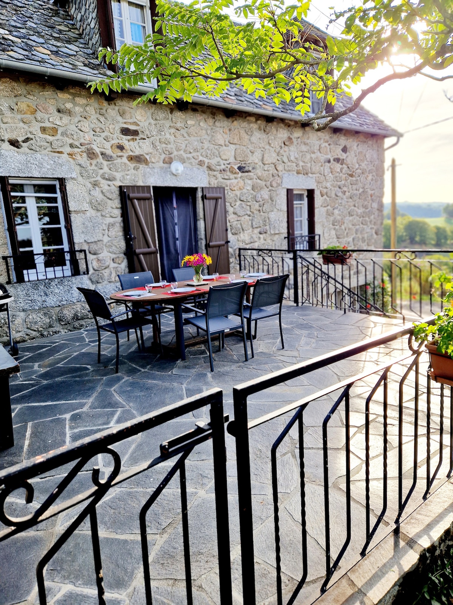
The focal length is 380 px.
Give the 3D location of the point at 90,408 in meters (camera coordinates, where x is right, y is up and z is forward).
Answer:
(-1.06, -0.82, 2.95)

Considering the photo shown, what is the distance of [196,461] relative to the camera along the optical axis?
2.20m

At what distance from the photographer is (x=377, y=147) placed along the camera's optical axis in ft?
33.2

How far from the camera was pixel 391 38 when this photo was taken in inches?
65.4

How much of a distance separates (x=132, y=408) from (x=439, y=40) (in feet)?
9.41

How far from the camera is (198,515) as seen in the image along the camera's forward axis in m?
1.78

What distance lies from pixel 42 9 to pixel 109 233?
12.0 feet

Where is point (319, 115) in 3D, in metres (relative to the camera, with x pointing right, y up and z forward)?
(0.55, 1.11, 2.25)

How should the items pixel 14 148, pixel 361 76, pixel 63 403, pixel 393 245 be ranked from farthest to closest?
pixel 393 245 → pixel 14 148 → pixel 63 403 → pixel 361 76

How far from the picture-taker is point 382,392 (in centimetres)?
297

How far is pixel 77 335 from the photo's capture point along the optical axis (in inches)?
204

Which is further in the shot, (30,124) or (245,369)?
(30,124)

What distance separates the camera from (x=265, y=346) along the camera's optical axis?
4.26 meters

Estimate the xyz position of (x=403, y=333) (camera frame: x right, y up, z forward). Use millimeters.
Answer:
(703, -122, 1510)

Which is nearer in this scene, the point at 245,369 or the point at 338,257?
the point at 245,369

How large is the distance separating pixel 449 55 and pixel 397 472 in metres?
2.17

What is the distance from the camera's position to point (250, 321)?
13.1 ft

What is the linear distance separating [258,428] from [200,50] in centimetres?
231

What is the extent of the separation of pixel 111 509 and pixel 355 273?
29.9 ft

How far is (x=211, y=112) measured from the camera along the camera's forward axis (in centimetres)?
661

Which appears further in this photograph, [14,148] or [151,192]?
[151,192]

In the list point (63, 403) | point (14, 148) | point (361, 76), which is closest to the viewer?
point (361, 76)

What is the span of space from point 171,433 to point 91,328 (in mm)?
3459
